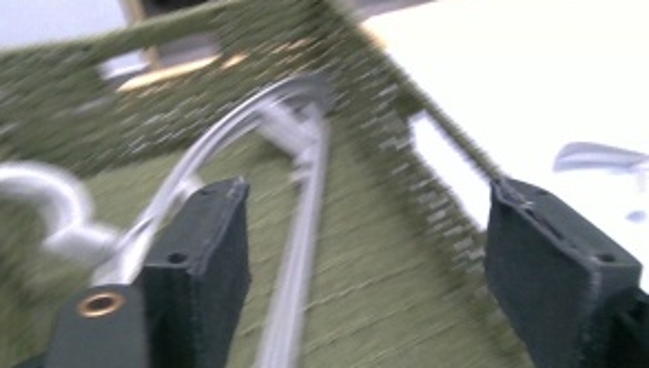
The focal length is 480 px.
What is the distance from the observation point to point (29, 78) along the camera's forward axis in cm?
31.9

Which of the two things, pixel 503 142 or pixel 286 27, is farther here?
pixel 503 142

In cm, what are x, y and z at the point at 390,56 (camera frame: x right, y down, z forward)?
(3.8, -7.4, 27.9)

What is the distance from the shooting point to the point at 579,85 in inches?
17.78

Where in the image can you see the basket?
(21, 196)

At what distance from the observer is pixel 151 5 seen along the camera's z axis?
184.6 cm

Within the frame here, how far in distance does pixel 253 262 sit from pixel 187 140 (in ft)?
0.431

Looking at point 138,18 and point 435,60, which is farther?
point 138,18

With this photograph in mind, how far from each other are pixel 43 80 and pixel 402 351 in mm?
293

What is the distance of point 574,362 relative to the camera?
74mm

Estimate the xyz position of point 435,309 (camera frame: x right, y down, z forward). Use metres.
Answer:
(0.067, 0.076, 0.291)

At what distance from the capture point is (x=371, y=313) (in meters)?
0.292

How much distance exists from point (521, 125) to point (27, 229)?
1.305 feet

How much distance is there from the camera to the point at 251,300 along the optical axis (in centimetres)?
30.0

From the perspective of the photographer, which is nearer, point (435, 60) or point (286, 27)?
point (286, 27)

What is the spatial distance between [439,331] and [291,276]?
0.096 meters

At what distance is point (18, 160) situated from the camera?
1.145 feet

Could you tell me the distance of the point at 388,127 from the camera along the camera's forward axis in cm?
31.5
